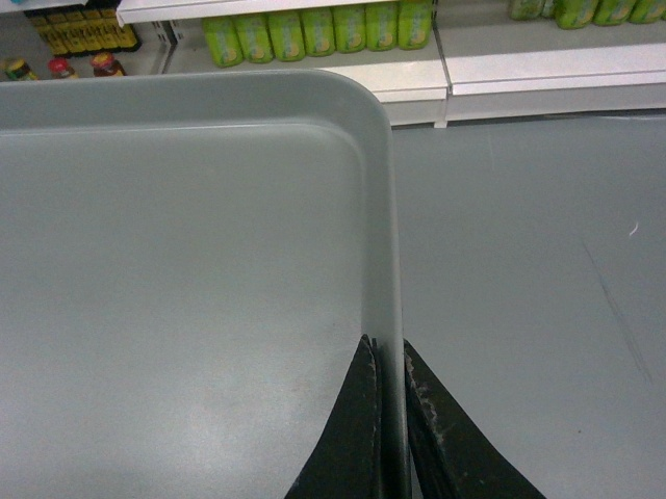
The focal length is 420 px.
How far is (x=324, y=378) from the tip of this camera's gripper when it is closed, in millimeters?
14

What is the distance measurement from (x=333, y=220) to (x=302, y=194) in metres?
0.015

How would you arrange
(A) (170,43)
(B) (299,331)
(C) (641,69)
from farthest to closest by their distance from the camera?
(A) (170,43), (C) (641,69), (B) (299,331)

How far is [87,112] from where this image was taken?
5.85 inches

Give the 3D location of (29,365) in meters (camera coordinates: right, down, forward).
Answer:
(-0.082, 0.029, 0.109)

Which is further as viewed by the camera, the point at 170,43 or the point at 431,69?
the point at 170,43

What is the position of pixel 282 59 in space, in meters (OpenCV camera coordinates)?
(-0.180, -0.633, 1.309)

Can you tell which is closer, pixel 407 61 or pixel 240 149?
pixel 240 149

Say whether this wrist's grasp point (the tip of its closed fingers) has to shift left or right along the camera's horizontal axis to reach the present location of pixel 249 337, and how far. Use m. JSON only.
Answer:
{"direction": "left", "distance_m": 0.033}

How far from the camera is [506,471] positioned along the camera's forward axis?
0.062m

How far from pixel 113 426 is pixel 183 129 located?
0.332 feet

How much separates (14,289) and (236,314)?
68 millimetres

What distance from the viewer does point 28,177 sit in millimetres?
144

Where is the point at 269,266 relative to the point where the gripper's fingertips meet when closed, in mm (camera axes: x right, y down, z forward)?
(-30, -20, 20)

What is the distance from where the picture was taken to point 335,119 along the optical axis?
0.463 feet

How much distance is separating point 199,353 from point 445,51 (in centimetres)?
138.5

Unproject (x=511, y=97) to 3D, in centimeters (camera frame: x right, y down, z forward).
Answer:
(50.7, -47.4, 120.4)

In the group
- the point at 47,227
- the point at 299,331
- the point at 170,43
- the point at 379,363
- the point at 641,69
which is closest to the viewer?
the point at 379,363

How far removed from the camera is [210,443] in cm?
9.7

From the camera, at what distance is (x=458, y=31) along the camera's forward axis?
1.324 meters

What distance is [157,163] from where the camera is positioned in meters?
0.144

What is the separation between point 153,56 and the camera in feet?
4.650

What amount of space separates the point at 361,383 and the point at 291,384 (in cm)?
2.7

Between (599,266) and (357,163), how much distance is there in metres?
1.086

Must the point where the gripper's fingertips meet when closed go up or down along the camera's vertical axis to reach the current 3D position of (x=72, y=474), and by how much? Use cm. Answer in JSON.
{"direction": "down", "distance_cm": 2.8}

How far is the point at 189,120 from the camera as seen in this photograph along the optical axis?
0.486ft

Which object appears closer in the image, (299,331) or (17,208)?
(299,331)
